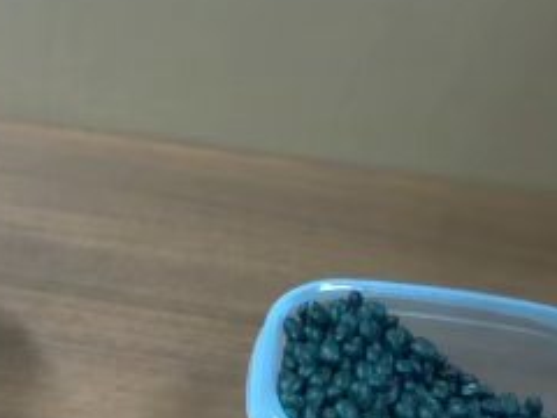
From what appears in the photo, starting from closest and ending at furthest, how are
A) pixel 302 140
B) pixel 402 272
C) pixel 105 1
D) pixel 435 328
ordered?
1. pixel 435 328
2. pixel 402 272
3. pixel 105 1
4. pixel 302 140

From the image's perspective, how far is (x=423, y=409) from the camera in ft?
0.98

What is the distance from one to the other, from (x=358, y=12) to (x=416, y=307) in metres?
0.31

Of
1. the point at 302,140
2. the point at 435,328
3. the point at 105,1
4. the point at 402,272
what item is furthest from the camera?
the point at 302,140

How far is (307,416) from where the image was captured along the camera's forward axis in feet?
0.90

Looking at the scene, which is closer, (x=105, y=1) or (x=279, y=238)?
(x=279, y=238)

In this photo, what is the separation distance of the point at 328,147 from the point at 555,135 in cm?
18.8

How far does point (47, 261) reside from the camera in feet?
1.51

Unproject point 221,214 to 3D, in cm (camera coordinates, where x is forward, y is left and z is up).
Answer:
(53.9, 4.0, -0.4)

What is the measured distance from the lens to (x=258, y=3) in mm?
580

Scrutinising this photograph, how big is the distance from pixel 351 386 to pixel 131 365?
0.14 metres

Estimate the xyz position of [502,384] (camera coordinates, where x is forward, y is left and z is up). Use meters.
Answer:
(0.347, -0.103, -0.080)

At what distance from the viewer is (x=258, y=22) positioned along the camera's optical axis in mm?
587

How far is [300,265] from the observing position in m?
0.49

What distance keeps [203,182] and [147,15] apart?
0.14 m

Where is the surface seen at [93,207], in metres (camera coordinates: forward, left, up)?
(0.524, 0.127, 0.001)

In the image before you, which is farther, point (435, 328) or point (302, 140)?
point (302, 140)

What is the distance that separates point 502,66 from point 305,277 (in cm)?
25.0

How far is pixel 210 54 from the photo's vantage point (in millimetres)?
602

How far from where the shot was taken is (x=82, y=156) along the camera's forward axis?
59.2 centimetres

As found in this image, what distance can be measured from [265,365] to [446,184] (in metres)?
0.38

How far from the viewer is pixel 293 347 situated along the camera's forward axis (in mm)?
305

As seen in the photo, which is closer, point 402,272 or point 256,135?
point 402,272
